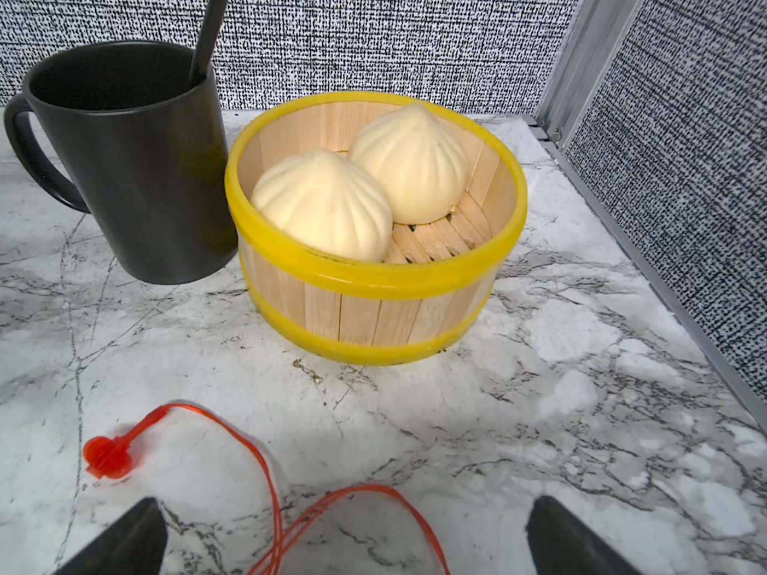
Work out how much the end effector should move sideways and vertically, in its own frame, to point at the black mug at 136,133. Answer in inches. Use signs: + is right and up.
-3.7, 3.2
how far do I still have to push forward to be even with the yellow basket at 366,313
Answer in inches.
3.5
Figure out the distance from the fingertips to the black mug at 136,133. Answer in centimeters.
16.7
